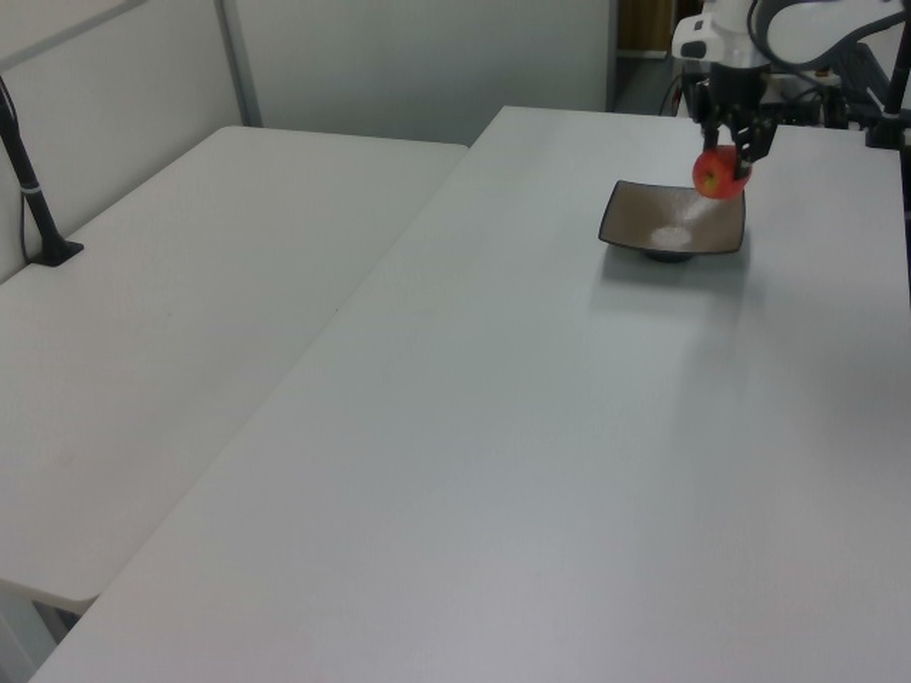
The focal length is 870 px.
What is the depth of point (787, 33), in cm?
93.3
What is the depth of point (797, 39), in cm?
93.1
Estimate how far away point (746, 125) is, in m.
1.16
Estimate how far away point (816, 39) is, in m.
0.92
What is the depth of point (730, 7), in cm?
104.2
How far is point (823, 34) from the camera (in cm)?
92.0
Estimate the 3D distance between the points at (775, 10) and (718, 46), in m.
0.14
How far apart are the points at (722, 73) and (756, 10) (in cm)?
9.5
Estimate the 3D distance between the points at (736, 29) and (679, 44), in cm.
7.4
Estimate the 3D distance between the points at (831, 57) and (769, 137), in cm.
20.4
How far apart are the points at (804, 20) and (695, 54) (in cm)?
19.6
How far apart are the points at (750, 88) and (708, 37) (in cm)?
9.1
